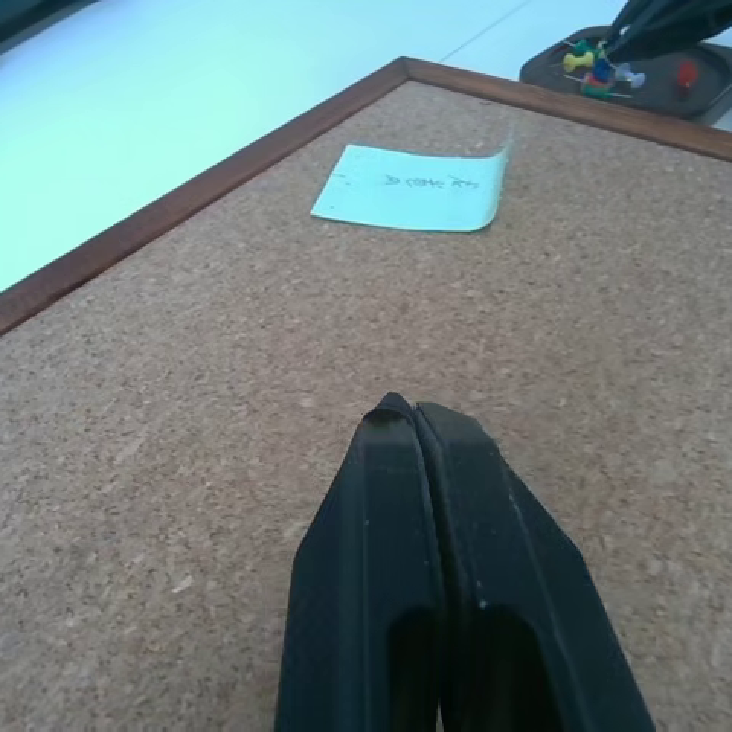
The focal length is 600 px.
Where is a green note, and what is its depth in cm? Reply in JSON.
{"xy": [391, 189], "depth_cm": 22.3}
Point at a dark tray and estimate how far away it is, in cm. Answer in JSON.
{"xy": [720, 87], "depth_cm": 26.1}
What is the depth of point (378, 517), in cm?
6.7
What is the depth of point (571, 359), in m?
0.16
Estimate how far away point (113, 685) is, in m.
0.11
